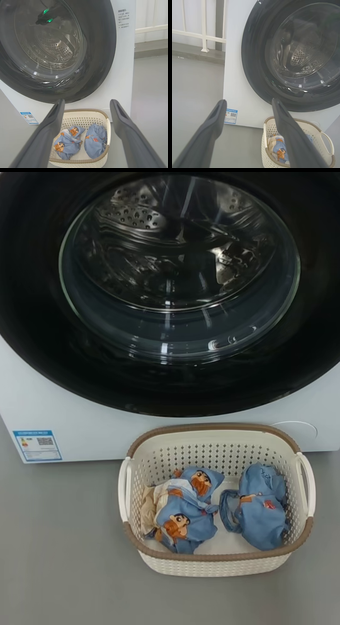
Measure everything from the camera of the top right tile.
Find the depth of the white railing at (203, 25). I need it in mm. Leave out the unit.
1108
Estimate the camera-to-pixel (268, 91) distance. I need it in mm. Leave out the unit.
456
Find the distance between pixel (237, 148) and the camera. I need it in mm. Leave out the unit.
526
